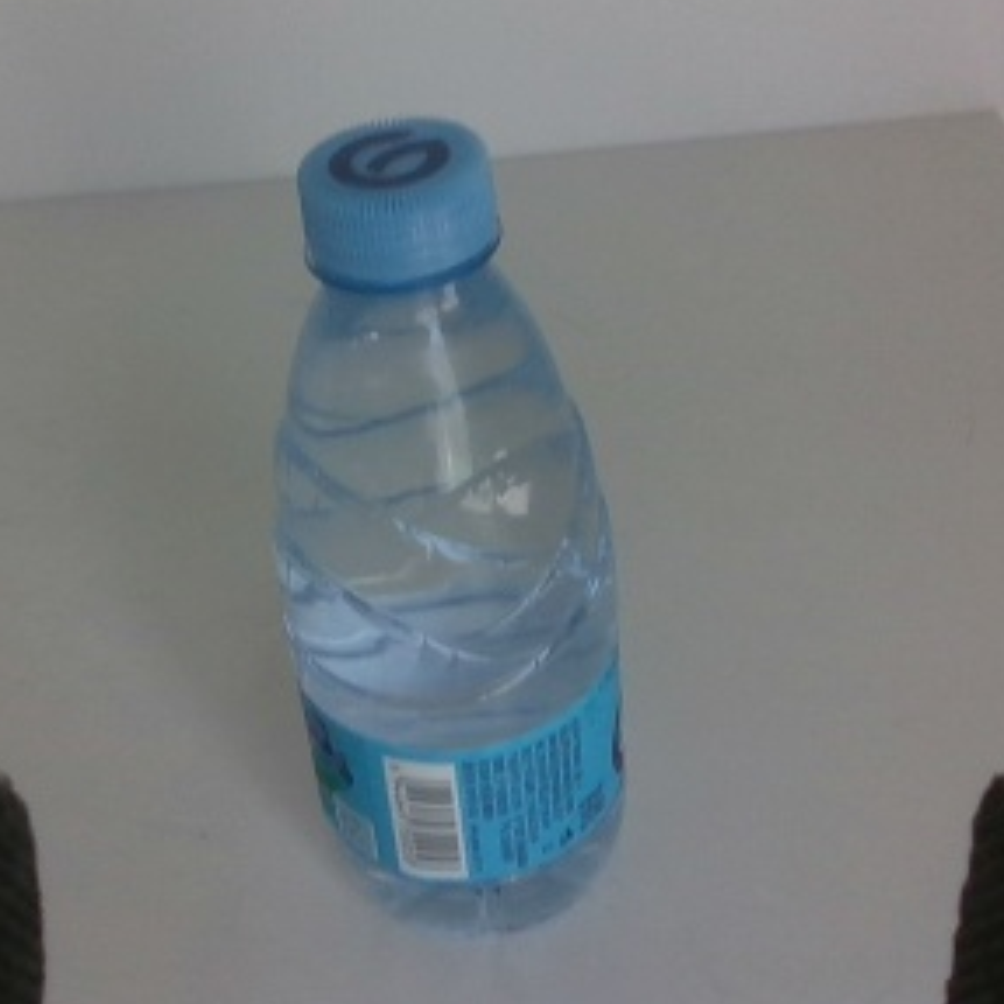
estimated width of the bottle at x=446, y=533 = 6.1cm
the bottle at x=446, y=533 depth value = 26.4cm
